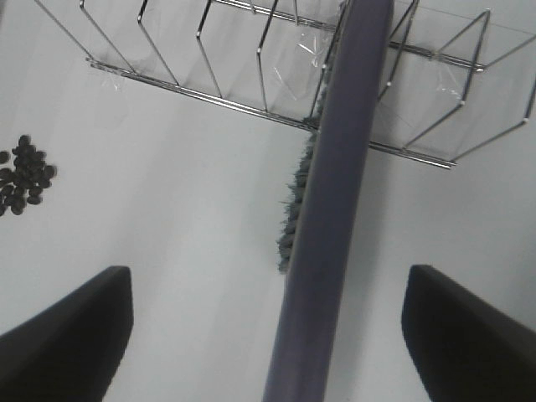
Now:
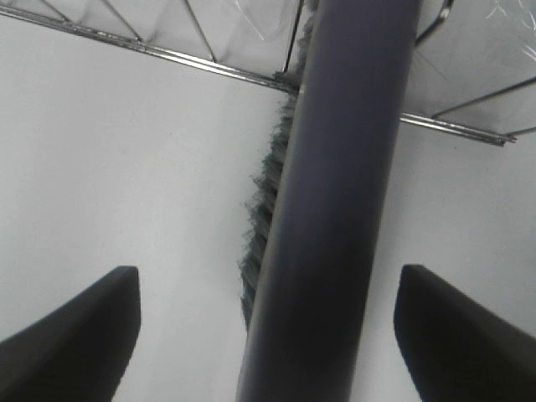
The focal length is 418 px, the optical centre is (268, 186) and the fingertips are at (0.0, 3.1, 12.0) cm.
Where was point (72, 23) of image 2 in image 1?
[180, 86]
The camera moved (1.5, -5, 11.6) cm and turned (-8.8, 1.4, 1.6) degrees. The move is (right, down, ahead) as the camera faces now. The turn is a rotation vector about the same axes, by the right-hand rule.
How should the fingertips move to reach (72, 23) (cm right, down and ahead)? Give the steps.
Match in image 1: (180, 86)
Lens distortion: small
Without the rotation = (180, 86) rotated by (8.8, -1.4, -1.6) degrees = (161, 17)
Parallax in x = 161 - 72 = 89 px
Pixels from centre = 161 - 268 = -107 px
Depth = (focal length · move right - pixels from centre · move ahead) / parallax = (418 · 1.5 - (-107) · 11.6) / 89 = (627 - (-1241.2)) / 89 = 1868.2 / 89 = 21.0 cm
Right of the camera ≈ -9.7 cm
Down from the camera ≈ -8.1 cm
From the fingertips = (right, down, depth) - fingertips = (-9.7, -8.1, 21.0) - (0.0, 3.1, 12.0) = (-9.7, -11.2, 9.0) cm
Between the fingers? no
